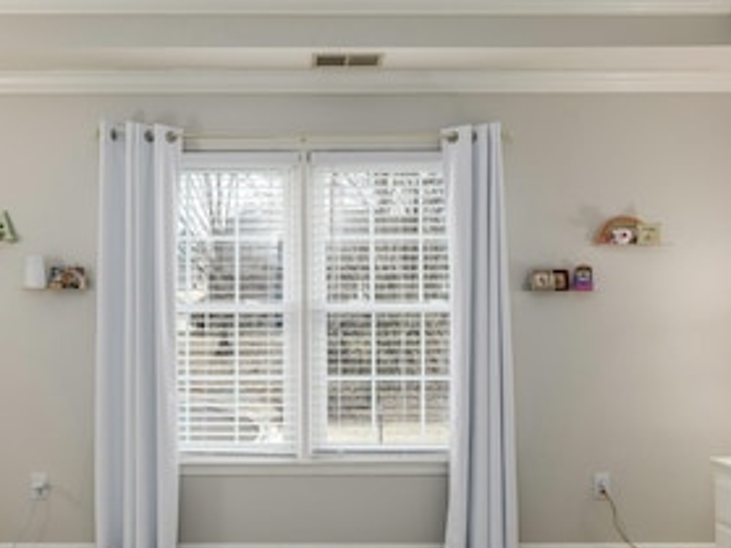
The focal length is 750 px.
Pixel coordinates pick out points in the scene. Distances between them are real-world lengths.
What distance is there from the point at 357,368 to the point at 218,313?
807mm

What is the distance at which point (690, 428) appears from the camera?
4.16m

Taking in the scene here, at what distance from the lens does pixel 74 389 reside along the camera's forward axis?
3.84m

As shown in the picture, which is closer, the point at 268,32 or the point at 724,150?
the point at 268,32

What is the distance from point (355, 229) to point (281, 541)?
5.65ft

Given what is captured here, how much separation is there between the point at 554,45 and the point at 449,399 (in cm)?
182

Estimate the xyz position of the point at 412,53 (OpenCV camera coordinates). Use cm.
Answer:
(20, -104, 380)

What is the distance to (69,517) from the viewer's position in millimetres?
3793

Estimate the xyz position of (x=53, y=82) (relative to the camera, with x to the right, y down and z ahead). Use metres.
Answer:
(-1.65, -0.99, 3.93)

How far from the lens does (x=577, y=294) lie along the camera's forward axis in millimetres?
4147

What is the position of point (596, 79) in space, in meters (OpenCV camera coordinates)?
(1.18, -0.99, 4.21)

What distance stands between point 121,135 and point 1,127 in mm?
660

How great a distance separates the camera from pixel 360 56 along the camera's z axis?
381cm

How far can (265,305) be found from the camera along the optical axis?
4.01 meters

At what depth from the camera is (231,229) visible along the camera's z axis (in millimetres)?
4036

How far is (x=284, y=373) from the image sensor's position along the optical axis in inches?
158

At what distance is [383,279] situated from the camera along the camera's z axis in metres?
4.12

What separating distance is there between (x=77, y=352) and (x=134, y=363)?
14.5 inches

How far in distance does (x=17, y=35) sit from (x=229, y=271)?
152cm
